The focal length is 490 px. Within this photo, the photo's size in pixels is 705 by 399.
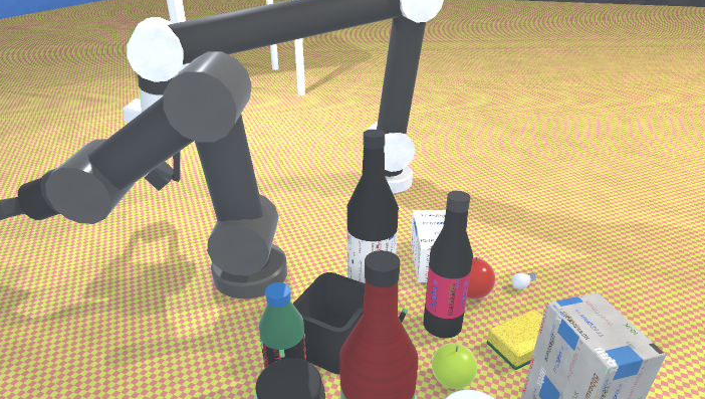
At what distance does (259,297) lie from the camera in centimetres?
81.8

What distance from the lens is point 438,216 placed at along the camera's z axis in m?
0.907

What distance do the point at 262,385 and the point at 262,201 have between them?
14.38 inches

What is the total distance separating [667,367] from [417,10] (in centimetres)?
72.5

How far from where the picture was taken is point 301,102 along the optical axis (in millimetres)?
1714

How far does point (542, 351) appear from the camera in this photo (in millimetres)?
583

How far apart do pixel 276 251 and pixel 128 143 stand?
0.311m

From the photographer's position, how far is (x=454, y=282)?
687 millimetres

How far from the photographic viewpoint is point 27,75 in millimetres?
2052

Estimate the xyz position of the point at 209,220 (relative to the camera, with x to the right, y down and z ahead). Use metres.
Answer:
(-0.309, 0.046, 1.034)

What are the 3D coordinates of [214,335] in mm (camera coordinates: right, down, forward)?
(-215, 211, 742)

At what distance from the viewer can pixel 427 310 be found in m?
0.738

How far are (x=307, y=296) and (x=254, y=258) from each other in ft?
0.428

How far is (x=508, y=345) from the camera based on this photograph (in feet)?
2.260

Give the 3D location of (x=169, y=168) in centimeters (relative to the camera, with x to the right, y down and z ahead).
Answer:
(-38.5, -6.5, 100.8)

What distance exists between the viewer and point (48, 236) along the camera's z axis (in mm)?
980
